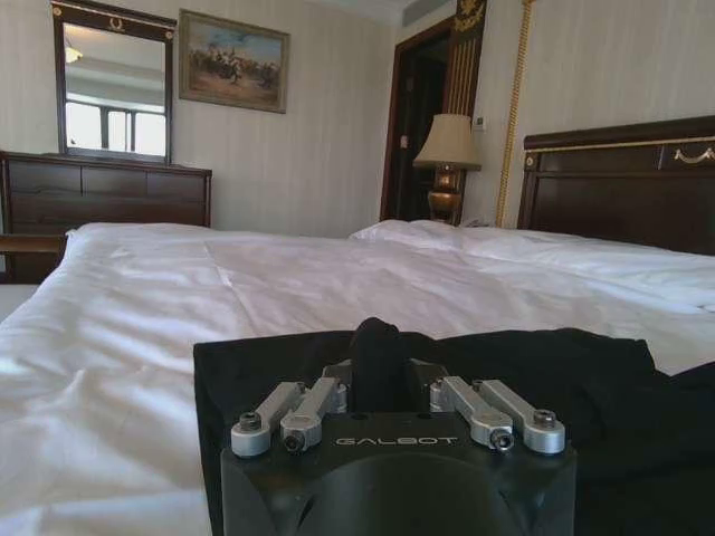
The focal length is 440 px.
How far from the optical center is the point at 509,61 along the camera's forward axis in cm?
262.7

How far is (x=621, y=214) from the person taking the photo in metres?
2.01

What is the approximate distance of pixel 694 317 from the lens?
2.731 ft

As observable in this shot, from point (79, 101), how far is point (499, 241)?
9.741 feet

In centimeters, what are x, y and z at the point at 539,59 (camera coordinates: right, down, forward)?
(99.5, -119.7, 244.1)

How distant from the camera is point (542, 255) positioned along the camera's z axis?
1206 mm

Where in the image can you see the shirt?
[450,366]

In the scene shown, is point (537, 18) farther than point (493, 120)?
No

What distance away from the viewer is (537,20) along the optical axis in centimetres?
244.1

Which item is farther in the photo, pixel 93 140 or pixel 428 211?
pixel 428 211

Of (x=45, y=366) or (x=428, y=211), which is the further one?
(x=428, y=211)

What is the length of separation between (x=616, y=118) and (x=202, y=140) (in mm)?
2731

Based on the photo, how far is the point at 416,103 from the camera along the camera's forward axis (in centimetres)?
385.6

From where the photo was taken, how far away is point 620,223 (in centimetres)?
202.0

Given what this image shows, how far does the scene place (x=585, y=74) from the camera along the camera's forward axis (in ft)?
7.16

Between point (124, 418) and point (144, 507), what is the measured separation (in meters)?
0.10

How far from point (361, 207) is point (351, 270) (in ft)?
10.13

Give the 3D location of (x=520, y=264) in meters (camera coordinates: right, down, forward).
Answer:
(0.417, -0.026, 1.152)
